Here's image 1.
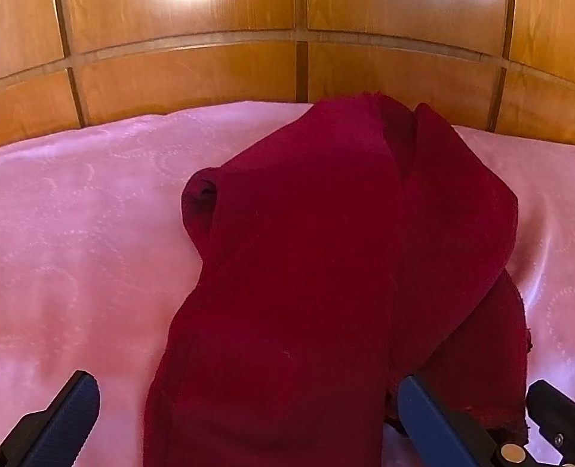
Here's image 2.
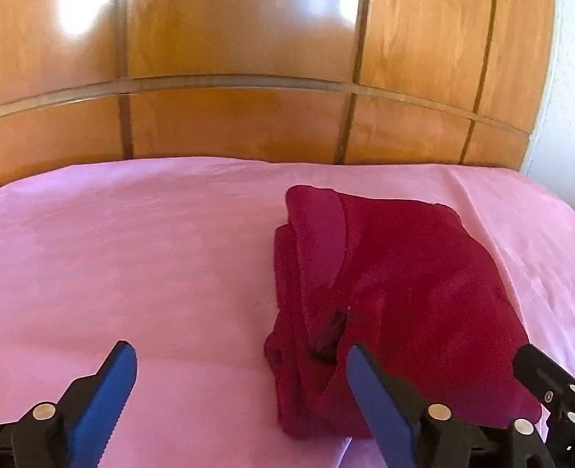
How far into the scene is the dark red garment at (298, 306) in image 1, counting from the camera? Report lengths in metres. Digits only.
0.208
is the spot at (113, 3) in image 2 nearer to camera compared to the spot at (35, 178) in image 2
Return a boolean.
true
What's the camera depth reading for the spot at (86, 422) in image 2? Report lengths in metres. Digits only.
0.060
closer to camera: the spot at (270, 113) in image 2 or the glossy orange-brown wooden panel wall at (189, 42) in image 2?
glossy orange-brown wooden panel wall at (189, 42) in image 2
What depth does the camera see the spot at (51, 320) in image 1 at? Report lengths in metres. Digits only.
0.225
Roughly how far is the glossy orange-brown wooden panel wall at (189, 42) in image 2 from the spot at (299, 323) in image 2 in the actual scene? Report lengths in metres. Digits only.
0.419
